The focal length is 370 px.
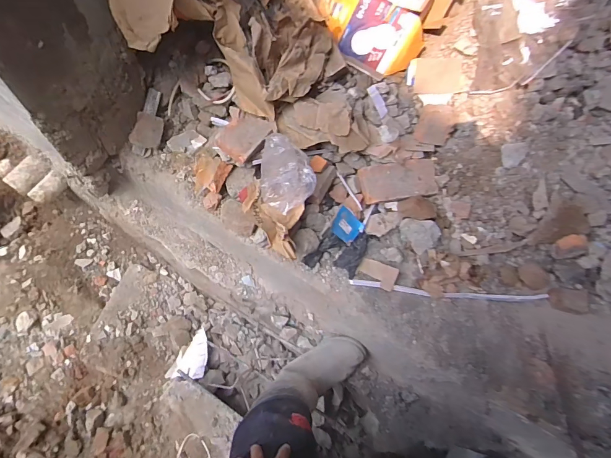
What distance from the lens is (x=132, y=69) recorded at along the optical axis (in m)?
0.93

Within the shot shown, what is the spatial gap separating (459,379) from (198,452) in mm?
844

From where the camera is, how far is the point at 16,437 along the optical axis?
1.23m

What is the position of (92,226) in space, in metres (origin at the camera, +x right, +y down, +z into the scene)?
(-1.013, -0.010, 1.663)

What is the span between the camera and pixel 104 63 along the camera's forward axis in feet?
2.71

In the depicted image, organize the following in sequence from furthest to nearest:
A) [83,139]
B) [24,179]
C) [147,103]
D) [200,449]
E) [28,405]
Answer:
[24,179]
[28,405]
[200,449]
[147,103]
[83,139]

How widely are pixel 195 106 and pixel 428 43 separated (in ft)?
2.23

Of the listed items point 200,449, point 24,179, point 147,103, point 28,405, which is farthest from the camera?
point 24,179

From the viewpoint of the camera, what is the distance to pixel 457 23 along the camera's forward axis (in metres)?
1.04

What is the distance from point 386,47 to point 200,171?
0.59 metres

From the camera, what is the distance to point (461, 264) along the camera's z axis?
973 mm

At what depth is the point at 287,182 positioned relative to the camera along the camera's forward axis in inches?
33.28

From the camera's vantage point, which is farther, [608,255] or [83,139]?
[608,255]

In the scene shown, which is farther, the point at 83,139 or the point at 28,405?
the point at 28,405

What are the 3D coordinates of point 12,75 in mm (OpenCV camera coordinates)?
(-557, -292, 654)

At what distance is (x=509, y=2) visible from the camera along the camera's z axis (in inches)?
42.14

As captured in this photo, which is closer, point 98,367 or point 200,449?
point 200,449

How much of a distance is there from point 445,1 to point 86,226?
166.2 centimetres

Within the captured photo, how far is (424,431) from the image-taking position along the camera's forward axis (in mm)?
1033

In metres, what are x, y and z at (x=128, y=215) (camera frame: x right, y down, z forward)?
(-0.654, -0.049, 1.300)

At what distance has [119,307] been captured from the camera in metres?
1.48

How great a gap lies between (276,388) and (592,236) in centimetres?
92.4

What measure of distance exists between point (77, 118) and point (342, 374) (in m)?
0.98
